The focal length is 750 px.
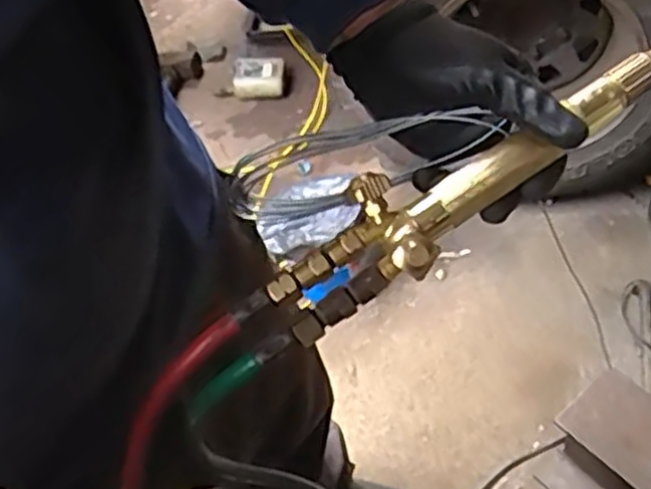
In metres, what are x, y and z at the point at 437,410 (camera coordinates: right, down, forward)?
(0.210, 0.296, 1.346)

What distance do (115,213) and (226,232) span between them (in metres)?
0.25

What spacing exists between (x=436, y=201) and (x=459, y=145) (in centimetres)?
6.2

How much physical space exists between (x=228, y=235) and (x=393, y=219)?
20.6cm

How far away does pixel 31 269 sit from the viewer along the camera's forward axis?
12.25 inches

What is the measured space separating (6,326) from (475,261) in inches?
50.95

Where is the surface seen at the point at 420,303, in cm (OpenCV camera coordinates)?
(19.8, 11.6, 148.4)

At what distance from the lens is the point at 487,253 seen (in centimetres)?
153.9

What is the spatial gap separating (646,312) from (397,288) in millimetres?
494

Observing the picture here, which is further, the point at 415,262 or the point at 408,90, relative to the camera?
the point at 408,90

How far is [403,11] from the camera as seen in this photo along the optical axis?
443 mm

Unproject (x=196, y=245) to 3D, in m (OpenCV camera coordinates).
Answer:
(-0.086, 0.000, 0.550)

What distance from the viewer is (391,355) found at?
1.45 meters

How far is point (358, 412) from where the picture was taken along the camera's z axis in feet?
4.49

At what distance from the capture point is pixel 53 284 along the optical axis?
326 mm

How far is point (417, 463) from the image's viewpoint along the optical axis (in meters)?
1.29

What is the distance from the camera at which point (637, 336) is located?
1352 mm

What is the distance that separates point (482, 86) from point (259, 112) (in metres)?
1.62

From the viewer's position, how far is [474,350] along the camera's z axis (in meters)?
1.41
